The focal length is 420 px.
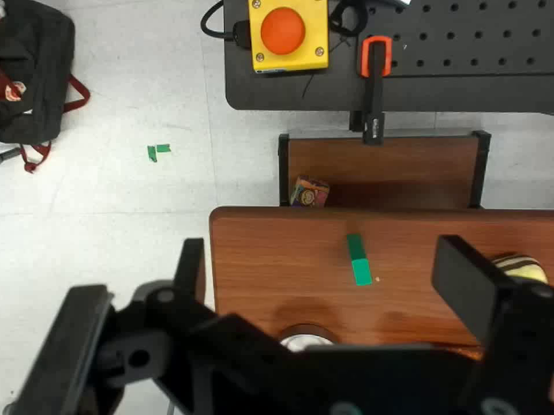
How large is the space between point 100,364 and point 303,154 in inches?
44.52

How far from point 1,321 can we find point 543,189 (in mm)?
2036

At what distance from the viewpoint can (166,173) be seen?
1385 millimetres

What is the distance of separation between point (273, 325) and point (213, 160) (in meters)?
0.877

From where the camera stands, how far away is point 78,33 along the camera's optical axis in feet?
4.127

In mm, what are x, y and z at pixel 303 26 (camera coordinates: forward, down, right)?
(387, -164, 24)

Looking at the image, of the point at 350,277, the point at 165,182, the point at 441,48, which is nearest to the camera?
the point at 441,48

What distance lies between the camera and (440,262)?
0.535 ft

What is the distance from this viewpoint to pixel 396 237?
485mm

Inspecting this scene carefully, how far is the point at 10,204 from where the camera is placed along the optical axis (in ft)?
4.966

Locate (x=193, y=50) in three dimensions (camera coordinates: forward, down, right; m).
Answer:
(1.230, -0.462, -0.247)

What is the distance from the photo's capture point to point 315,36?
0.416 meters

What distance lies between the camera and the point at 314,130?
4.149 ft

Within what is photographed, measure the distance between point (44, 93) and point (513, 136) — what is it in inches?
53.04

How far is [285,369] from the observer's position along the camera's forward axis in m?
0.081

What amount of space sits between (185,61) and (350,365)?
1277mm

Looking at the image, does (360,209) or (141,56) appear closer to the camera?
(360,209)

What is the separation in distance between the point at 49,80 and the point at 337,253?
1.138 meters

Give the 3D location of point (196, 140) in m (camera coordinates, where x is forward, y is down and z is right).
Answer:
(1.330, -0.212, -0.256)

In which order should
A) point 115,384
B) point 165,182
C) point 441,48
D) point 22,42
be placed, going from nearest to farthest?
point 115,384
point 441,48
point 22,42
point 165,182

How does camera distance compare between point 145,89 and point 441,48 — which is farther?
point 145,89

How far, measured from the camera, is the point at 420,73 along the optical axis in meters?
0.460

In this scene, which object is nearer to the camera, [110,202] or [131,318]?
[131,318]
